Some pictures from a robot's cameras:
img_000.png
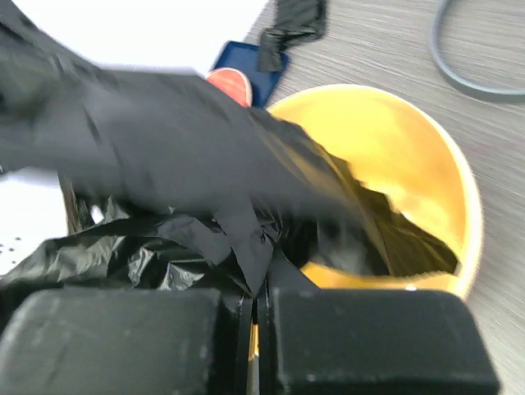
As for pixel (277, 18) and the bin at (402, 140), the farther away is pixel (277, 18).
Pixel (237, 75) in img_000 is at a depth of 27.4 in.
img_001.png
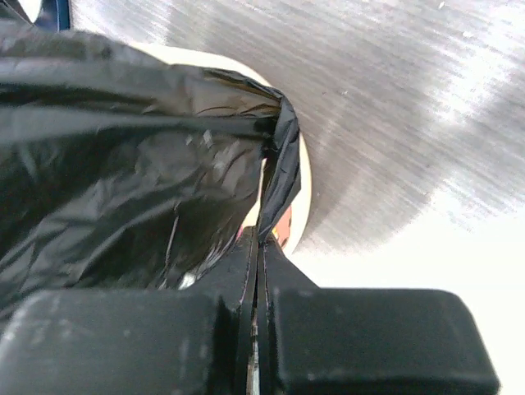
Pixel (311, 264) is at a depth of 11.4 in.
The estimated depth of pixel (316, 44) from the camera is 8.9 in.
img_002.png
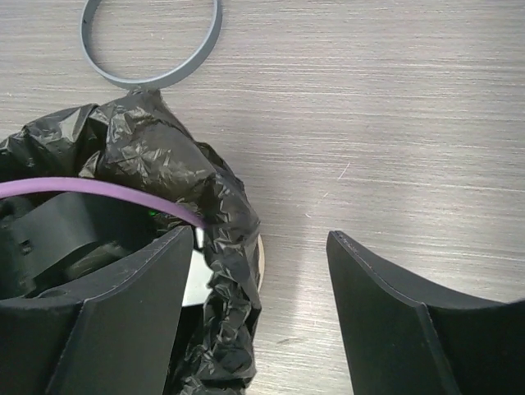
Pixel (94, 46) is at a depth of 21.7 in.
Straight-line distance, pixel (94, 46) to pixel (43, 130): 16.1 in.
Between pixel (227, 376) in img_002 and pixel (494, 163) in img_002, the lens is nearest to pixel (227, 376) in img_002.
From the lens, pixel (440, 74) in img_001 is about 7.2 in away.
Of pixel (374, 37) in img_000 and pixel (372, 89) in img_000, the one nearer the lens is pixel (372, 89) in img_000.
